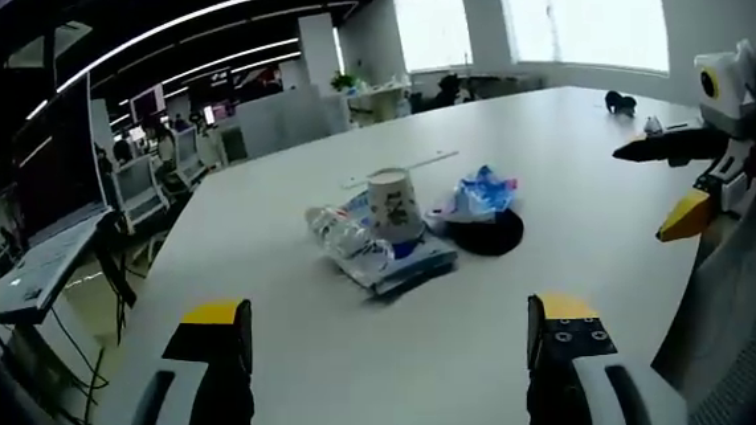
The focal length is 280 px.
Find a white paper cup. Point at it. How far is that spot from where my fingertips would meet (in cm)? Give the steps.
Where the fingertips would meet: pixel (374, 291), depth ≈ 12.4 cm
White paper cup: pixel (396, 217), depth ≈ 33.7 cm
Ahead = object depth - fingertip depth = 33.7 - 12.4 = 21.3 cm
Right of the fingertips ≈ 2.2 cm
Down from the fingertips ≈ -0.9 cm
Total distance = √(ahead² + right² + down²) = √(21.3² + 2.2² + (-0.9)²) = 21.4 cm
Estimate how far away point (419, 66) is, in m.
4.162
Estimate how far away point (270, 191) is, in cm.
65.6
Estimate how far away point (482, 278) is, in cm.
27.7
